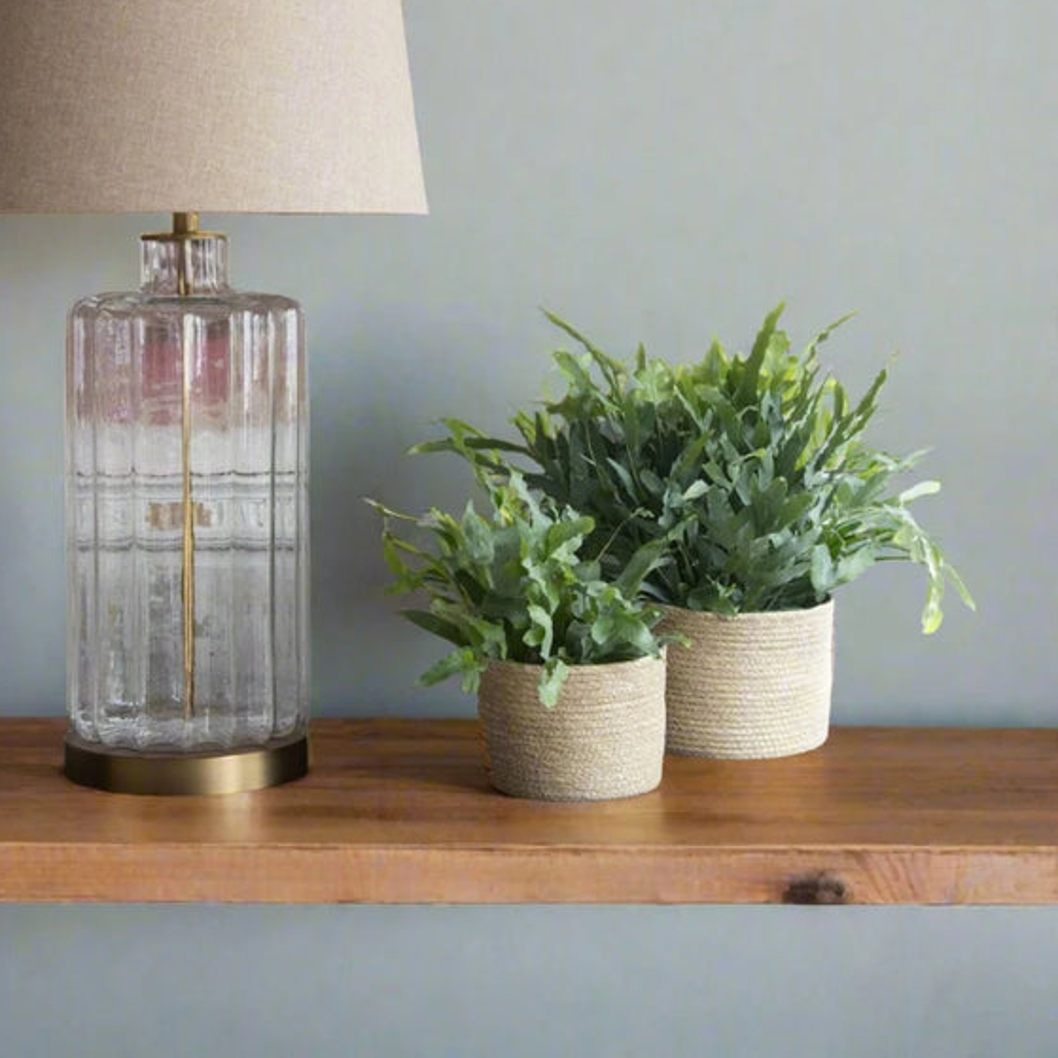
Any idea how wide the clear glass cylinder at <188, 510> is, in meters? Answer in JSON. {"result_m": 0.158}
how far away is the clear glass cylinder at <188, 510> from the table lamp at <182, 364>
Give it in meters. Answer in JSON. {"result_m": 0.098}
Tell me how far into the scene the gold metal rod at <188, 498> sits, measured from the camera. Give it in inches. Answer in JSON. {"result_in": 73.0}
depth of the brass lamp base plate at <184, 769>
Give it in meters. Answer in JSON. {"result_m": 1.829}
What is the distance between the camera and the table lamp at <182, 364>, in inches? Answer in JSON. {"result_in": 72.7}
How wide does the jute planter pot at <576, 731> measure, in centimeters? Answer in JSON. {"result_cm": 11.8}
